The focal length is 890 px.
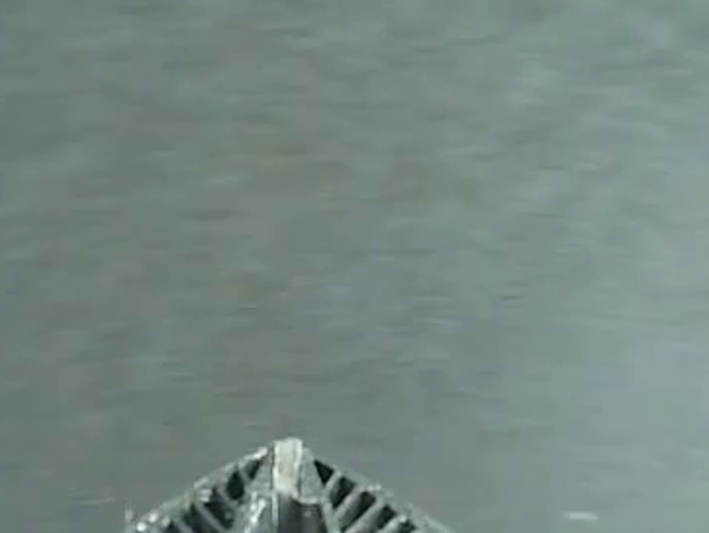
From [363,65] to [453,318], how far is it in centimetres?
6.0

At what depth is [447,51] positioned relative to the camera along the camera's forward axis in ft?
0.635

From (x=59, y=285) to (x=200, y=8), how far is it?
6.9 cm

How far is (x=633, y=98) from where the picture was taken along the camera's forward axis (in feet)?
0.623

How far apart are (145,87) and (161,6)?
0.81 inches

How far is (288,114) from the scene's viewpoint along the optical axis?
0.618 ft

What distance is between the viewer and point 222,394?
165 mm

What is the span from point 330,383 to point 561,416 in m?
0.044

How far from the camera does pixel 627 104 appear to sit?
18.9cm

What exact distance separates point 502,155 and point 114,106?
8.1cm

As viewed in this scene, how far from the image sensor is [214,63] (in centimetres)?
19.3

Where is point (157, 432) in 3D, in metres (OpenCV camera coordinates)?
(-0.036, 0.030, 0.162)

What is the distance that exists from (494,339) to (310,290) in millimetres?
37

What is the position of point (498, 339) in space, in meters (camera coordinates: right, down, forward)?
(0.028, 0.014, 0.170)

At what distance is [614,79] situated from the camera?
192 mm

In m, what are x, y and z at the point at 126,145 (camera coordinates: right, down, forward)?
(-0.047, -0.025, 0.185)

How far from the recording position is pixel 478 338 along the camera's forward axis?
170mm

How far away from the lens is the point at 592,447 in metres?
0.162
